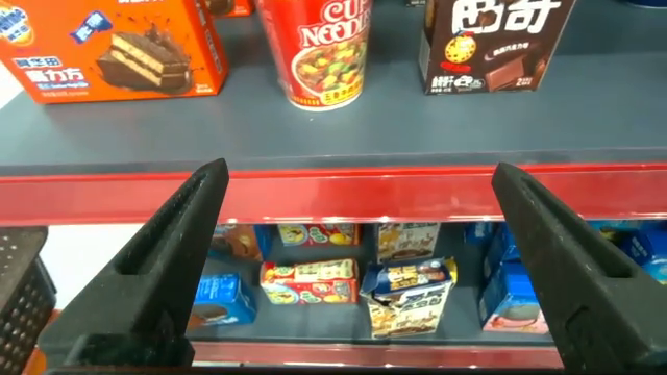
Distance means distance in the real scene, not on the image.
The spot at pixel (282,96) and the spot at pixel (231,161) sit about 8.0 cm from each other.
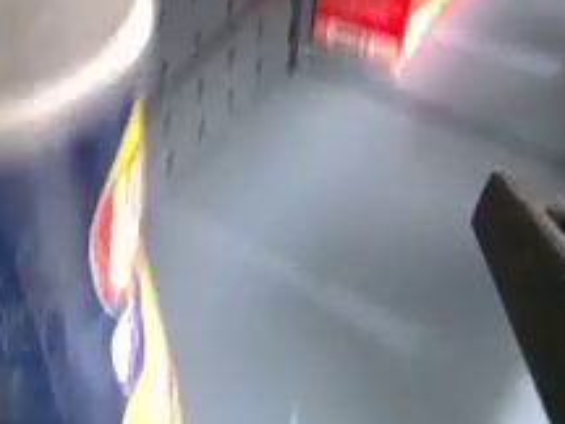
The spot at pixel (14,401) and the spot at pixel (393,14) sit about 27.2 cm from each other.
